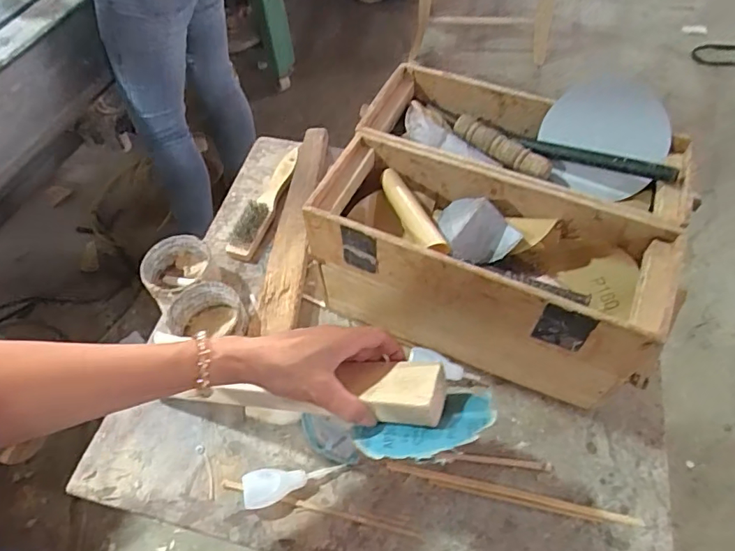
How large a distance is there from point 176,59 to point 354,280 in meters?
0.76

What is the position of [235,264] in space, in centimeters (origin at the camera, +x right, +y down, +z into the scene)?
(-16.8, -1.4, 64.5)

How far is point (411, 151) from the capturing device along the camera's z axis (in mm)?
503

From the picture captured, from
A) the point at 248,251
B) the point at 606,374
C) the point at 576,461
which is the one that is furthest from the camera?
the point at 248,251

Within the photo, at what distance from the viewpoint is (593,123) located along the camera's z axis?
1.696 ft

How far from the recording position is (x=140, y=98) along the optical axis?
1049mm

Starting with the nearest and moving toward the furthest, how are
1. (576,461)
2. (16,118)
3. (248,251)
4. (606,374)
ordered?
(606,374)
(576,461)
(248,251)
(16,118)

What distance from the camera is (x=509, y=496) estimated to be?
0.48 metres

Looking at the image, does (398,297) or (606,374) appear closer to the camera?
(606,374)

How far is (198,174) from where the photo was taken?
123.9 centimetres

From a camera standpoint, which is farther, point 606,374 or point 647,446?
point 647,446

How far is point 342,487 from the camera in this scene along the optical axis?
19.55 inches

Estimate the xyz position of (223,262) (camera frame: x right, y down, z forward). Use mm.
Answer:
(-184, -17, 646)

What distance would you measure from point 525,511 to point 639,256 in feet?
0.85

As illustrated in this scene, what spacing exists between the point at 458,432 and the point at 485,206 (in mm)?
201

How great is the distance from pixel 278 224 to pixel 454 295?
0.28 meters

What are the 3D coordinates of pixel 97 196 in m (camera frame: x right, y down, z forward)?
(-0.818, -0.240, 1.529)

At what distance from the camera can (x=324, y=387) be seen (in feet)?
1.28

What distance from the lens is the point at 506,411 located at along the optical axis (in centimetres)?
52.9

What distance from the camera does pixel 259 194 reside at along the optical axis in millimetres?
705

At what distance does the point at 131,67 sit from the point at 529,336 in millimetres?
953

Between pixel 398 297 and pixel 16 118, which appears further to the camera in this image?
pixel 16 118

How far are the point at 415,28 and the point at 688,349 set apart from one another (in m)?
1.66
